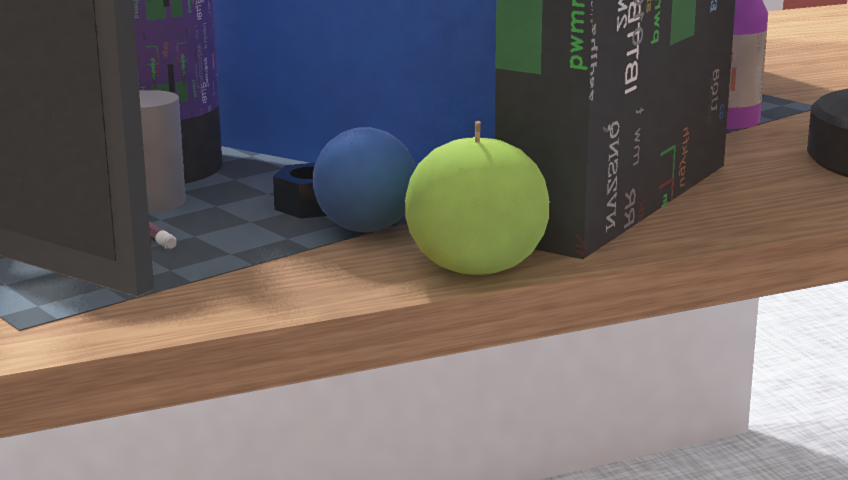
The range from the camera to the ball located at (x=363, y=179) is 736 millimeters.
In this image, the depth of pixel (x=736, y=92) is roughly 955 millimeters.
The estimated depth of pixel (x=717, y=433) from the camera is 1871 millimeters.
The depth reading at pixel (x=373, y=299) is 681 millimeters.
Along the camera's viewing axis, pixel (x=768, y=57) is 1175 millimeters out.
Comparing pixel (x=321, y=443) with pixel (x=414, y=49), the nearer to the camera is pixel (x=414, y=49).
